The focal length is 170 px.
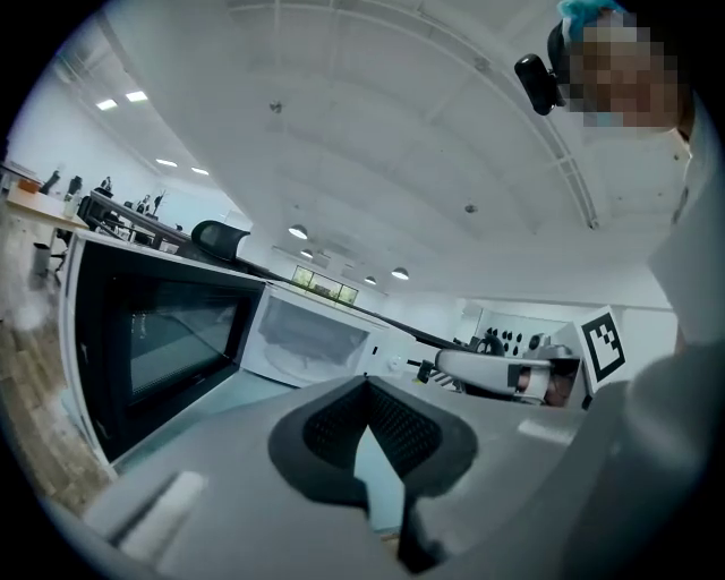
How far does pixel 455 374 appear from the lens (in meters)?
0.13

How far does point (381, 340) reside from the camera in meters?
0.46

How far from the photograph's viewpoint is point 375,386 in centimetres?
9.4

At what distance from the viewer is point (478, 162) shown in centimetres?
189.1

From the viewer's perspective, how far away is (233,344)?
313 millimetres

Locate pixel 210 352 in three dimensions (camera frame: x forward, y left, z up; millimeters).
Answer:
(239, 283, -116)

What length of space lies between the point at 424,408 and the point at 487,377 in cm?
9.0

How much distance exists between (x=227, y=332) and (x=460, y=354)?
38.7 centimetres

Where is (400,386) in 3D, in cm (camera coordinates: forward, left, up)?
(9.0, -2.1, -5.6)

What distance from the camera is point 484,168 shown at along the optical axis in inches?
75.60

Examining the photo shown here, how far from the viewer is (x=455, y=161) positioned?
2039 mm

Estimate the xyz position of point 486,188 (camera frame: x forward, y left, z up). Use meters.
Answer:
(2.189, -1.991, 1.657)

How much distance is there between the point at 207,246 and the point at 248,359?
0.59 metres

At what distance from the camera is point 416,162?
2309 millimetres

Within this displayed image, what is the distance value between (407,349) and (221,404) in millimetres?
444

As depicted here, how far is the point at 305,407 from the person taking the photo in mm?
66
